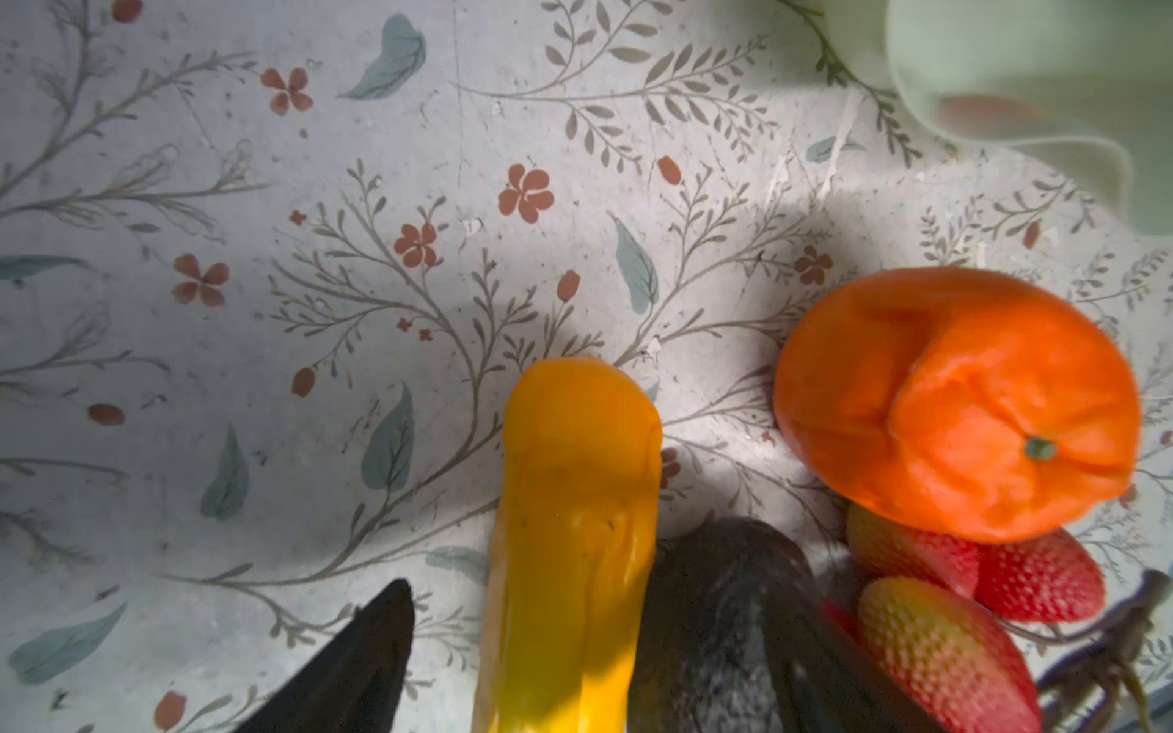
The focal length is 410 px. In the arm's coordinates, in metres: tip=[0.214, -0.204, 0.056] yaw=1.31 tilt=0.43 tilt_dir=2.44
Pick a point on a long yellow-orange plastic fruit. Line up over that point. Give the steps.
Long yellow-orange plastic fruit: pixel (572, 551)
Where the gripper would land: (580, 593)
Offset right in the picture ≈ -0.002 m
Offset up in the picture ≈ 0.010 m
Picture right, in the arm's axes = (cos(yaw), sin(yaw)) = (cos(1.31), sin(1.31)) = (0.258, 0.966)
Picture up, in the arm's axes = (-sin(yaw), cos(yaw)) = (-0.966, 0.258)
Move = offset right × picture right + offset up × picture up = -0.002 × (0.258, 0.966) + 0.010 × (-0.966, 0.258) = (-0.010, 0.001) m
Target = tip + move = (0.214, -0.204) + (-0.010, 0.001) = (0.204, -0.203) m
Distance to move = √((-0.010)² + 0.001²) = 0.010 m
Already lined up (within 0.02 m)? 0.010 < 0.02, so yes
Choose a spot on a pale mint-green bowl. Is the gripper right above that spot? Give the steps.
Pale mint-green bowl: pixel (1045, 77)
Where the gripper would land: (580, 593)
Offset right in the picture ≈ 0.183 m
Offset up in the picture ≈ 0.147 m
Picture right, in the arm's axes = (cos(yaw), sin(yaw)) = (cos(1.31), sin(1.31)) = (0.258, 0.966)
Picture up, in the arm's axes = (-sin(yaw), cos(yaw)) = (-0.966, 0.258)
Move = offset right × picture right + offset up × picture up = 0.183 × (0.258, 0.966) + 0.147 × (-0.966, 0.258) = (-0.095, 0.215) m
Target = tip + move = (0.214, -0.204) + (-0.095, 0.215) = (0.119, 0.011) m
Distance to move = √((-0.095)² + 0.215²) = 0.235 m
Lined up (within 0.02 m)? 0.235 ≥ 0.02, so no
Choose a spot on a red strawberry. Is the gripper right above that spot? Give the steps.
Red strawberry: pixel (938, 642)
Where the gripper would land: (580, 593)
Offset right in the picture ≈ 0.091 m
Offset up in the picture ≈ -0.016 m
Picture right, in the arm's axes = (cos(yaw), sin(yaw)) = (cos(1.31), sin(1.31)) = (0.258, 0.966)
Picture up, in the arm's axes = (-sin(yaw), cos(yaw)) = (-0.966, 0.258)
Move = offset right × picture right + offset up × picture up = 0.091 × (0.258, 0.966) + (-0.016) × (-0.966, 0.258) = (0.039, 0.084) m
Target = tip + move = (0.214, -0.204) + (0.039, 0.084) = (0.253, -0.120) m
Distance to move = √(0.039² + 0.084²) = 0.093 m
Lined up (within 0.02 m)? 0.093 ≥ 0.02, so no
